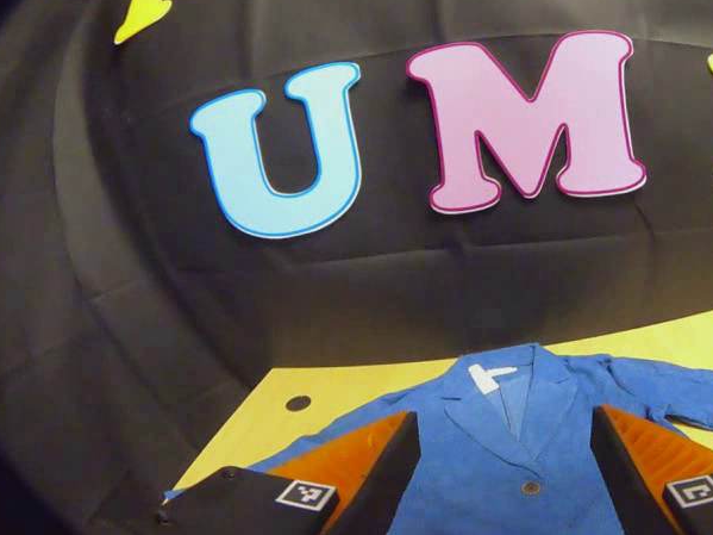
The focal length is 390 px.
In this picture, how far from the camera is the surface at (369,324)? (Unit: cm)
The distance from the camera to the surface at (369,324) is 78.9 cm.
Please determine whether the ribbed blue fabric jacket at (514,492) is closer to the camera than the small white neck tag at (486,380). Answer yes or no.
Yes.
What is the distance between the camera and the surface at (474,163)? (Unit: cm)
The surface at (474,163) appears at a camera distance of 56.3 cm.
